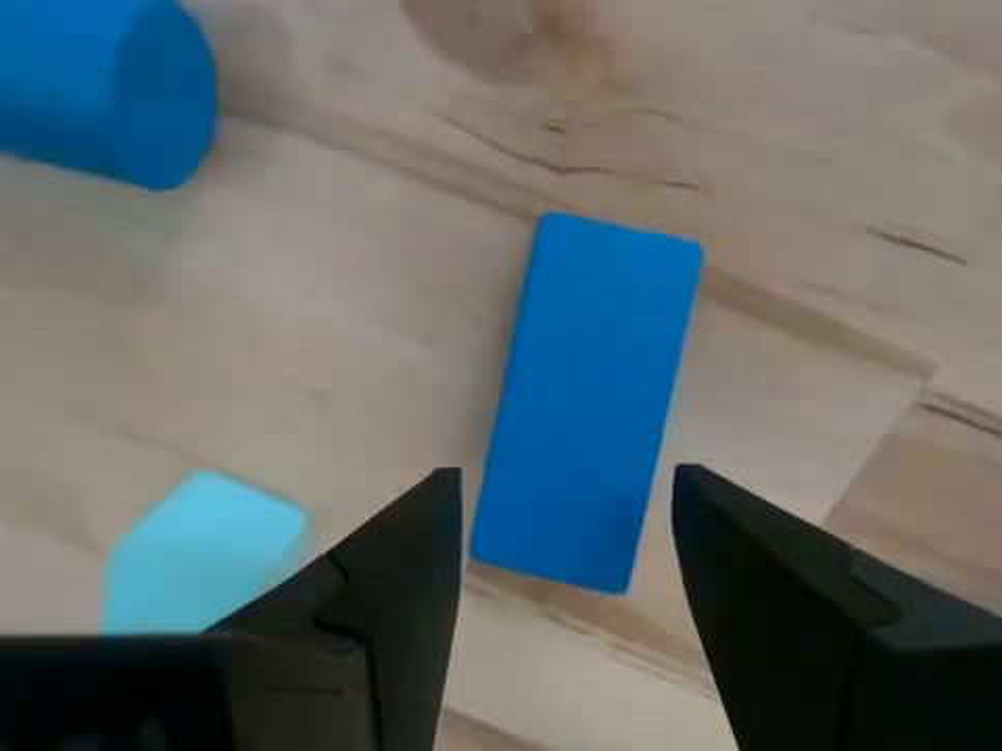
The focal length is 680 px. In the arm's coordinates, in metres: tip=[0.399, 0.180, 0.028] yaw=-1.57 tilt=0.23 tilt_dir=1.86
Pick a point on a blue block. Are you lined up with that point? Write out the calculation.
Blue block: at (612, 274)
Where the gripper would land: (587, 460)
Error right in the picture ~ 0.002 m
Error up in the picture ~ 0.029 m
Picture right, in the arm's axes = (cos(yaw), sin(yaw)) = (cos(-1.57), sin(-1.57)) = (0.001, -1.000)
Picture up, in the arm's axes = (-sin(yaw), cos(yaw)) = (1.000, 0.001)
Move = error right * picture right + error up * picture up = 0.002 * (0.001, -1.000) + 0.029 * (1.000, 0.001) = (0.029, -0.002) m
New position = tip + move = (0.399, 0.180) + (0.029, -0.002) = (0.428, 0.178) m
Length of the move = sqrt(0.029**2 + (-0.002)**2) = 0.029 m
Lined up (within 0.02 m)? 0.029 >= 0.02, so no
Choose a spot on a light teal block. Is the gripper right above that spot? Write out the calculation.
Light teal block: at (213, 545)
Where the gripper would land: (587, 460)
Error right in the picture ~ -0.080 m
Error up in the picture ~ -0.032 m
Picture right, in the arm's axes = (cos(yaw), sin(yaw)) = (cos(-1.57), sin(-1.57)) = (0.001, -1.000)
Picture up, in the arm's axes = (-sin(yaw), cos(yaw)) = (1.000, 0.001)
Move = error right * picture right + error up * picture up = -0.080 * (0.001, -1.000) + (-0.032) * (1.000, 0.001) = (-0.032, 0.080) m
New position = tip + move = (0.399, 0.180) + (-0.032, 0.080) = (0.367, 0.260) m
Length of the move = sqrt((-0.032)**2 + 0.080**2) = 0.086 m
Lined up (within 0.02 m)? 0.086 >= 0.02, so no
